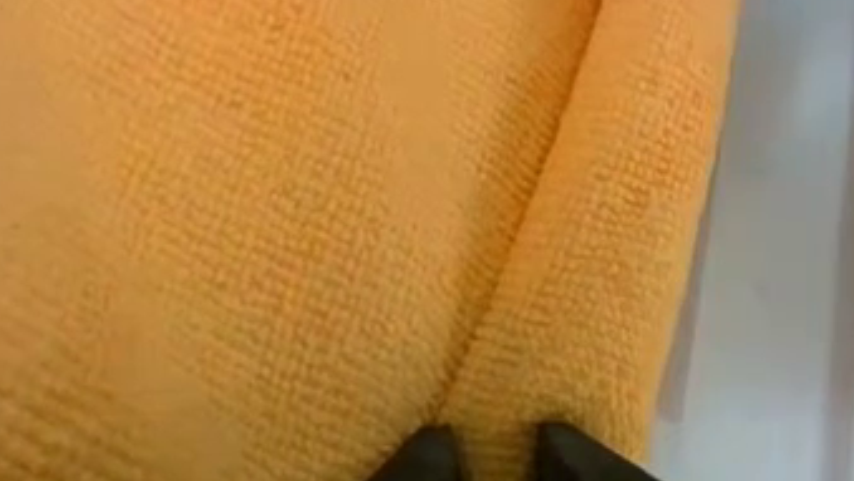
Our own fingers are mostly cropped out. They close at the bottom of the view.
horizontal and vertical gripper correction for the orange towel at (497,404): right by 0.1 cm, then up by 0.9 cm
